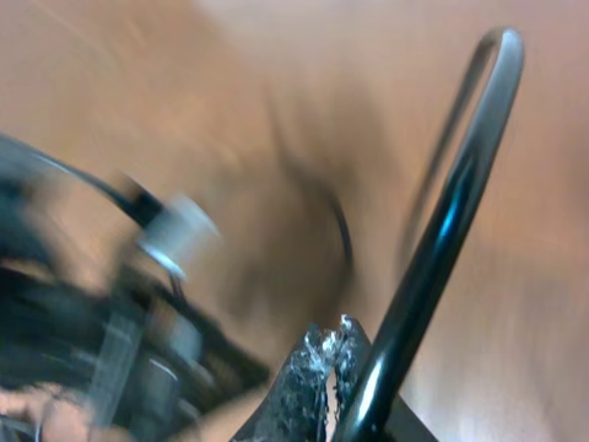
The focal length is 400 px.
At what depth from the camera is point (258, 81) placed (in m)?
0.534

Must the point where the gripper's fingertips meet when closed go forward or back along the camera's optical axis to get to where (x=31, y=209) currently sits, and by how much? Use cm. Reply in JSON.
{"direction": "forward", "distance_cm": 10.0}

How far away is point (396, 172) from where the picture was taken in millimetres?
348

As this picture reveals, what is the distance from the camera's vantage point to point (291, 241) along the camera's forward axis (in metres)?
0.387

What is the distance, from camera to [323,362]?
0.074 m

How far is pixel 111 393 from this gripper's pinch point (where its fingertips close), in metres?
0.176

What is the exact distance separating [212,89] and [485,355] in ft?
1.670

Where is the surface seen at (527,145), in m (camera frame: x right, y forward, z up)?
(0.177, 0.289, 0.057)

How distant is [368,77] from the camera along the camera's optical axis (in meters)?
0.415

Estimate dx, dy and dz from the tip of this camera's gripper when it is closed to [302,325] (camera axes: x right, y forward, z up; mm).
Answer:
(1, 247, -55)

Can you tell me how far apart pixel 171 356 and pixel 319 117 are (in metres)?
0.299

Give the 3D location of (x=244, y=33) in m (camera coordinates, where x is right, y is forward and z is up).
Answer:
(-0.075, 0.611, 0.286)

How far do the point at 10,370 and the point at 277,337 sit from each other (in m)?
0.194

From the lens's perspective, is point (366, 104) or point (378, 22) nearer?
point (366, 104)

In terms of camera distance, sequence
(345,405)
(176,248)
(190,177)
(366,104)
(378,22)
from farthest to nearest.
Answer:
(190,177) > (378,22) > (366,104) > (176,248) > (345,405)

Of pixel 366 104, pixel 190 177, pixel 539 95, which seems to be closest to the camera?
pixel 539 95

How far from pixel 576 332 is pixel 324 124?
11.60 inches

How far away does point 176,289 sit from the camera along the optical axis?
0.255 meters

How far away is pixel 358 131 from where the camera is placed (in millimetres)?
392

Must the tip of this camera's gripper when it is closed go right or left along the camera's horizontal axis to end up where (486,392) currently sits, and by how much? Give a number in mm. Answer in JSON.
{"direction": "right", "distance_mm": 115}

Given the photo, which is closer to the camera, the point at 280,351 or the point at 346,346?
the point at 346,346

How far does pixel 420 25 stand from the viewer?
15.84 inches

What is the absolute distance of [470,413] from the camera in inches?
9.58

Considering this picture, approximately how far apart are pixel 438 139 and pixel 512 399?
0.679ft

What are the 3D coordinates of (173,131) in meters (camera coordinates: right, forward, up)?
(-0.181, 0.612, 0.134)

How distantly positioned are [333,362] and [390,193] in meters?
0.284
